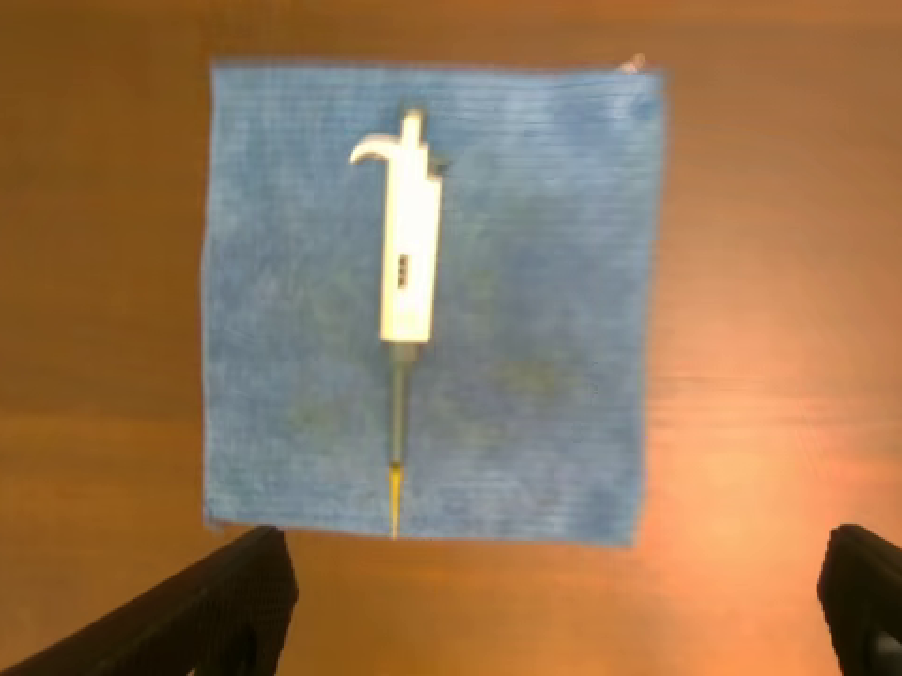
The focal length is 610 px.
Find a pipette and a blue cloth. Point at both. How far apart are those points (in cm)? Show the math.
Pipette: pixel (406, 265), depth: about 37.5 cm
Blue cloth: pixel (538, 282), depth: about 39.5 cm
Gap in the image plane: about 8.1 cm
Depth gap = 39.5 - 37.5 = 2.0 cm
Straight-line distance = sqrt(gap in the image plane^2 + depth gap^2) = sqrt(8.1^2 + 2.0^2) = 8.3 cm
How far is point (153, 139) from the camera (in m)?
0.40
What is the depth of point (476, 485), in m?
0.40
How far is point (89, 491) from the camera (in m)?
0.41
